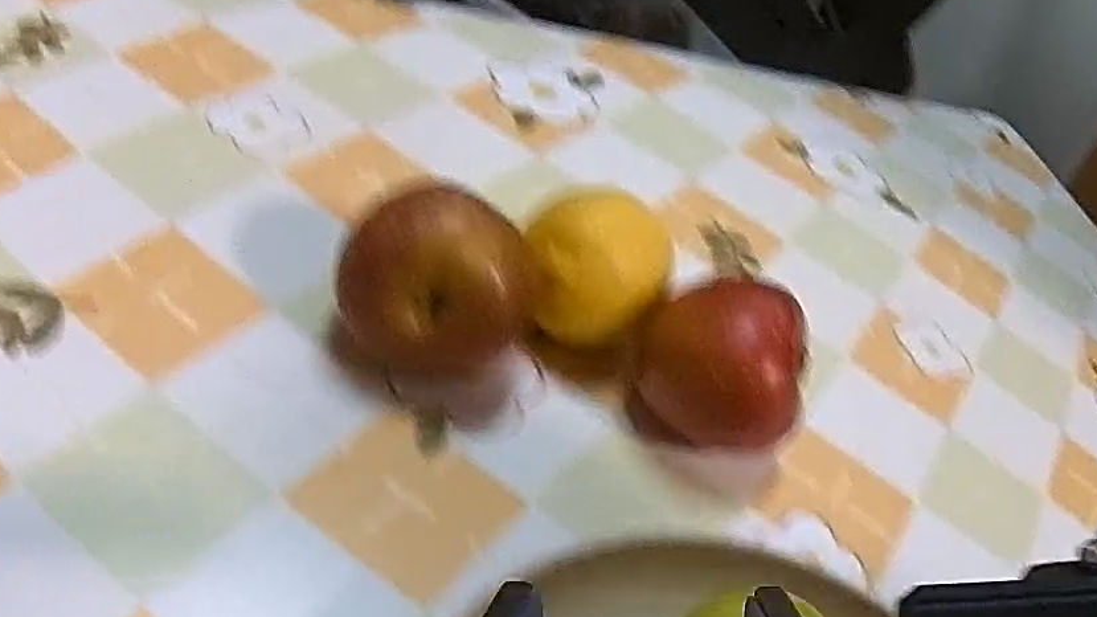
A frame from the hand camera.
Input: How much jaw opening does the dark red apple at (720,355) require? I need it in mm. Return JSON.
Output: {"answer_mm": 57}
Input: The dark red apple at (720,355) — depth? I need it in mm. Return JSON.
Output: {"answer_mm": 319}
Input: From where this photo was taken, how far away is the lemon at (602,253)? I need it in mm. Return JSON.
Output: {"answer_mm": 333}
